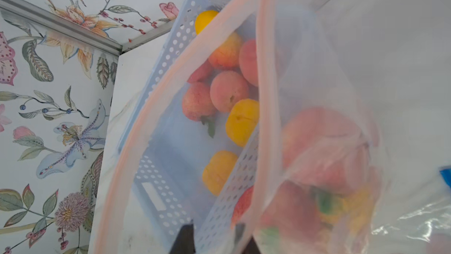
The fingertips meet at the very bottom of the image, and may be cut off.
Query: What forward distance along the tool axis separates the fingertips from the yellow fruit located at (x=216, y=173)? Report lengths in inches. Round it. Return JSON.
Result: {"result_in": 8}
